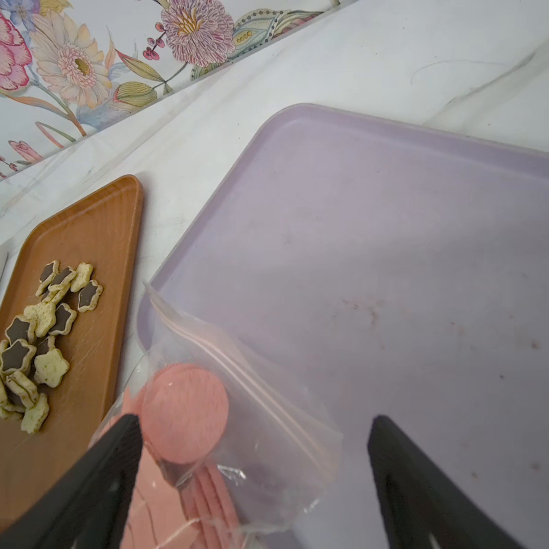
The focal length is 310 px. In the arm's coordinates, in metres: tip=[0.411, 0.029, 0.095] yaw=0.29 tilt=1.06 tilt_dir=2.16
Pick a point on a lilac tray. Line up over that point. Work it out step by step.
Lilac tray: pixel (470, 284)
Going straight down, the gripper lands at: (327, 444)
Offset right in the image ≈ 0.080 m
Offset up in the image ≈ 0.064 m
Image right, in the arm's axes = (cos(yaw), sin(yaw)) = (cos(0.29), sin(0.29)) = (0.958, 0.286)
Image up, in the arm's axes = (-sin(yaw), cos(yaw)) = (-0.286, 0.958)
Move = offset right × image right + offset up × image up = 0.080 × (0.958, 0.286) + 0.064 × (-0.286, 0.958) = (0.058, 0.084) m
Target = tip + move = (0.411, 0.029) + (0.058, 0.084) = (0.469, 0.113) m
Distance to move = √(0.058² + 0.084²) = 0.102 m
Lined up to begin with (within 0.02 m)? 0.102 ≥ 0.02, so no
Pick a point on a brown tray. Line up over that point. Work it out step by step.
Brown tray: pixel (4, 467)
Going straight down, the gripper lands at: (327, 444)
Offset right in the image ≈ -0.297 m
Offset up in the image ≈ -0.017 m
Image right, in the arm's axes = (cos(yaw), sin(yaw)) = (cos(0.29), sin(0.29)) = (0.958, 0.286)
Image up, in the arm's axes = (-sin(yaw), cos(yaw)) = (-0.286, 0.958)
Move = offset right × image right + offset up × image up = -0.297 × (0.958, 0.286) + (-0.017) × (-0.286, 0.958) = (-0.280, -0.101) m
Target = tip + move = (0.411, 0.029) + (-0.280, -0.101) = (0.131, -0.072) m
Distance to move = √((-0.280)² + (-0.101)²) = 0.298 m
Lined up to begin with (within 0.02 m)? 0.298 ≥ 0.02, so no
